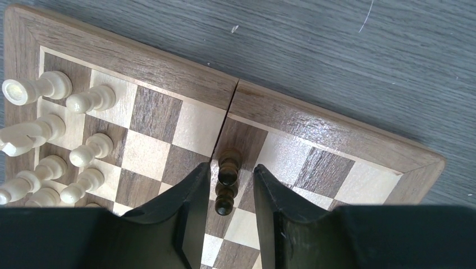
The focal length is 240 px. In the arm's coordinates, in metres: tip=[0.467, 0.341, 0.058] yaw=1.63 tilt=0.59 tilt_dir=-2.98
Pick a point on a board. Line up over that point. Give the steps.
Board: pixel (189, 112)
Where the gripper would land: (230, 166)
Error right in the picture: about -0.026 m
Error up in the picture: about 0.032 m
Picture right, in the arm's axes = (cos(yaw), sin(yaw)) = (cos(1.63), sin(1.63)) = (-0.059, 0.998)
Picture up, in the arm's axes = (-sin(yaw), cos(yaw)) = (-0.998, -0.059)
Move = error right * picture right + error up * picture up = -0.026 * (-0.059, 0.998) + 0.032 * (-0.998, -0.059) = (-0.030, -0.028) m
Goal = tip + move = (0.467, 0.341) + (-0.030, -0.028) = (0.437, 0.313) m
Length of the move = sqrt((-0.030)^2 + (-0.028)^2) = 0.041 m
Already lined up (within 0.02 m)? 0.041 >= 0.02, so no
